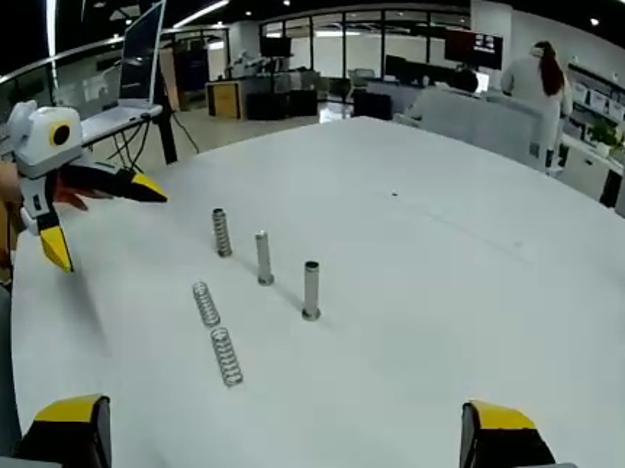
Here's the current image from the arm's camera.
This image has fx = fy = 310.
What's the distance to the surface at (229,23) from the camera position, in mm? Looks like 5152 mm.
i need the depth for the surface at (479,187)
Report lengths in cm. Its depth is about 57.4 cm.
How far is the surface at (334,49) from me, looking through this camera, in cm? It's 524.6 cm away.
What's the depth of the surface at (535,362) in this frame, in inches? Its depth is about 8.6 in.
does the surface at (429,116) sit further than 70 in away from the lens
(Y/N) N
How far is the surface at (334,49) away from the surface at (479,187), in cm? I get 584.3 cm.
